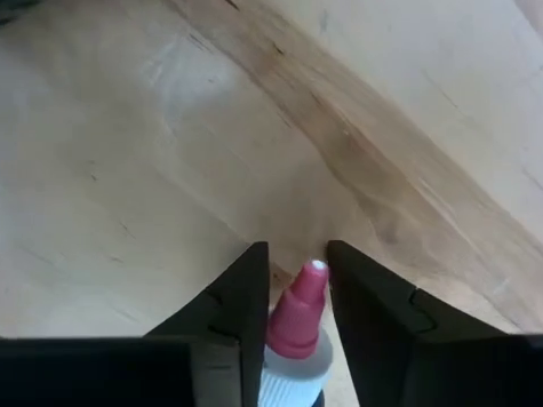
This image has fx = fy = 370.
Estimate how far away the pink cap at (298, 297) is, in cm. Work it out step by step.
Real size: about 2.5 cm
Opposite edges: (288, 356), (305, 264)
Apparent size = sqrt((305 - 288)^2 + (356 - 264)^2) = 94 px
Depth = focal length * real size / apparent size = 370 * 2.5 / 94 = 9.8 cm
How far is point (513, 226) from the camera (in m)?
0.111
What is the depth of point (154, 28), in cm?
8.7
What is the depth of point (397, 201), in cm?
10.7
